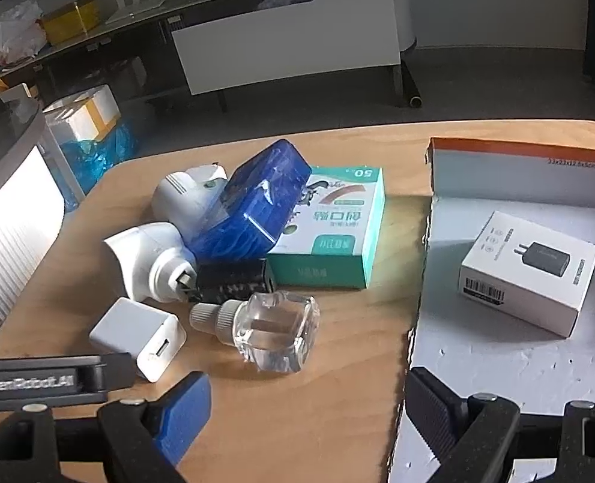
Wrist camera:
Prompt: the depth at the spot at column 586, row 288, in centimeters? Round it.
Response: 20 centimeters.

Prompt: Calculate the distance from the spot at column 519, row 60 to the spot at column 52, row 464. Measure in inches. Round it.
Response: 68 inches.

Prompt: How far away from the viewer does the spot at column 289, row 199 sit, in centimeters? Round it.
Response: 28 centimeters.

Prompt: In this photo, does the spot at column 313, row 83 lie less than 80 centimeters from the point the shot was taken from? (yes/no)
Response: No.

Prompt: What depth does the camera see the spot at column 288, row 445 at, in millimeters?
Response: 202 millimeters.

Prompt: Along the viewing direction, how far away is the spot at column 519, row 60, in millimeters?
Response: 1395 millimeters.

